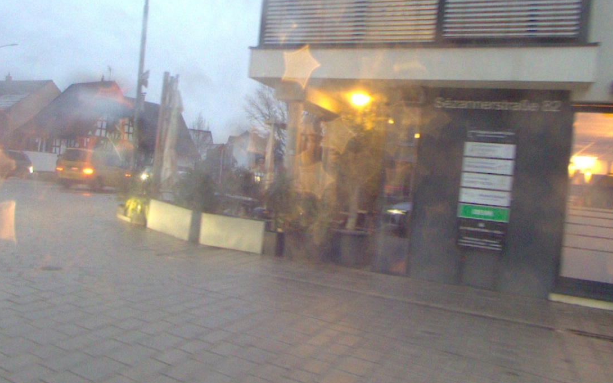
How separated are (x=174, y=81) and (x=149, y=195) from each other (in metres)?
2.38

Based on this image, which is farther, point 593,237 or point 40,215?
point 40,215

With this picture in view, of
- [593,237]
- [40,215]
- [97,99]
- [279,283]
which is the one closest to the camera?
[279,283]

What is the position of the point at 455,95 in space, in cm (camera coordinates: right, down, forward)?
(225, -142, 875)

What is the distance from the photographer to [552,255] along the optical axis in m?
8.33

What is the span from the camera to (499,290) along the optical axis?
852 centimetres

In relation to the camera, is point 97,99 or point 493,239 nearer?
point 493,239

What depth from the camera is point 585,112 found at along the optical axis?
8331mm

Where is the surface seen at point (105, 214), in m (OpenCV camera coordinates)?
(-4.24, 0.47, 11.34)

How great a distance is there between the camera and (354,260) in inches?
380

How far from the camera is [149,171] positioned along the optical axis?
36.2 ft

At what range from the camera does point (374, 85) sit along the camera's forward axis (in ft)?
29.7

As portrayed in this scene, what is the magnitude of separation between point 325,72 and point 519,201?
134 inches

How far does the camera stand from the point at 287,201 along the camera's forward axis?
957cm

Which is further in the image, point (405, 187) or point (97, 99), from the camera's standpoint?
point (97, 99)

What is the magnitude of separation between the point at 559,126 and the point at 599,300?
2360mm

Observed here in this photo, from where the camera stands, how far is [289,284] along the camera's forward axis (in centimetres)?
725

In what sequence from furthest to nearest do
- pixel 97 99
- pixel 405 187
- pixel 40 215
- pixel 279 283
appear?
pixel 97 99
pixel 405 187
pixel 40 215
pixel 279 283

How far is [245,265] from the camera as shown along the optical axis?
9.62m

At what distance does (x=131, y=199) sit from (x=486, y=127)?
6736 millimetres

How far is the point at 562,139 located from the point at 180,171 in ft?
23.4

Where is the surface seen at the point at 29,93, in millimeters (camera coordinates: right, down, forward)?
(-29009, -9946, 55459)

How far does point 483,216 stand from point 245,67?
14.3 ft
